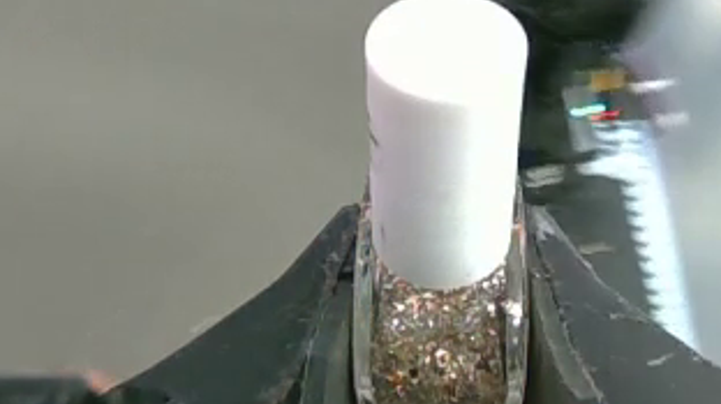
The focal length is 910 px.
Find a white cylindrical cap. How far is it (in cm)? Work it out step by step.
Position in the image: (442, 51)
Endpoints: (370, 139), (518, 139)
Size in the image = 518 - 370 = 148 px
Physical size: about 1.5 cm
Distance = focal length * physical size / size in the image = 910 * 1.5 / 148 = 9.2 cm
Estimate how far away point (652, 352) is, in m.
0.088
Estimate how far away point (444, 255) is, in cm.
9.6
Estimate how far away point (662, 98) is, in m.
0.633
